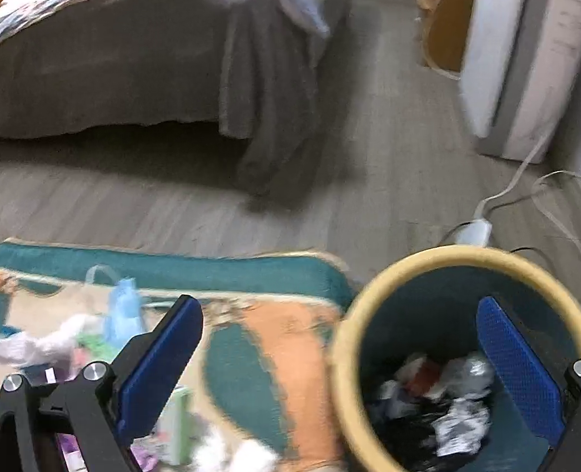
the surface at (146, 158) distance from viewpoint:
0.901 metres
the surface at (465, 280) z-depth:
0.324 metres
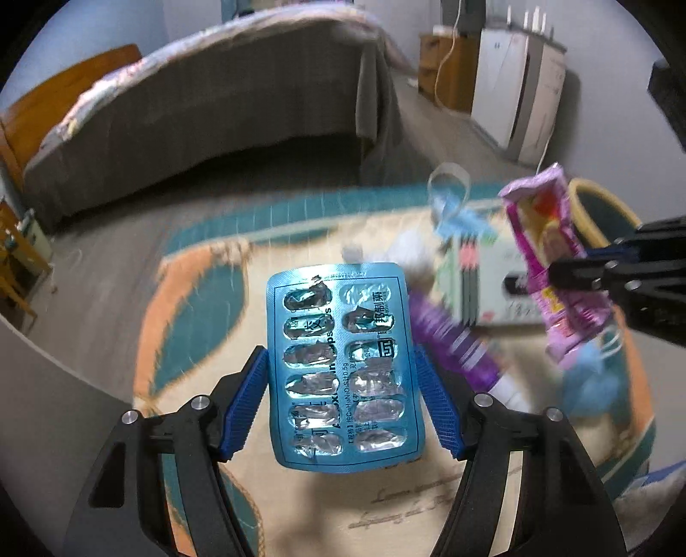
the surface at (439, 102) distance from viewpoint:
1.224 metres
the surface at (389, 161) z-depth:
0.816 metres
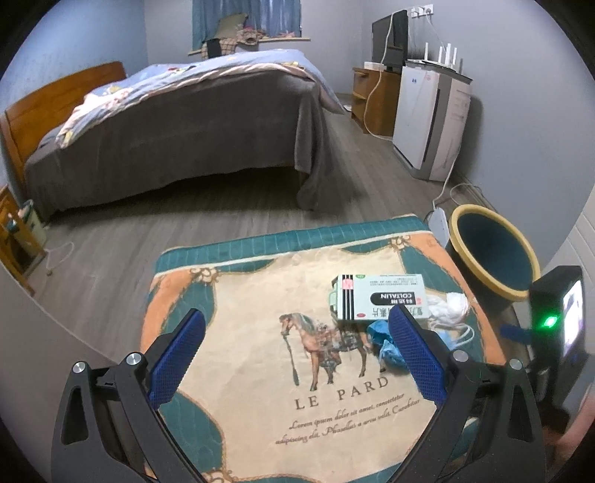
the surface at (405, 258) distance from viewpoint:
0.352 metres
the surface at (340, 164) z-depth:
1.097 metres
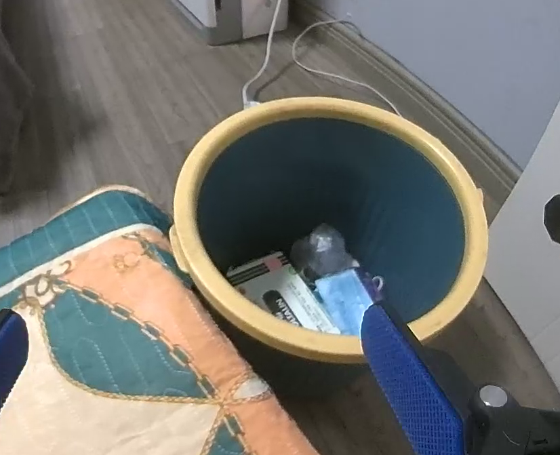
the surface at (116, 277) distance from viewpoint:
0.299 metres
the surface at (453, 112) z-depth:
0.740 metres
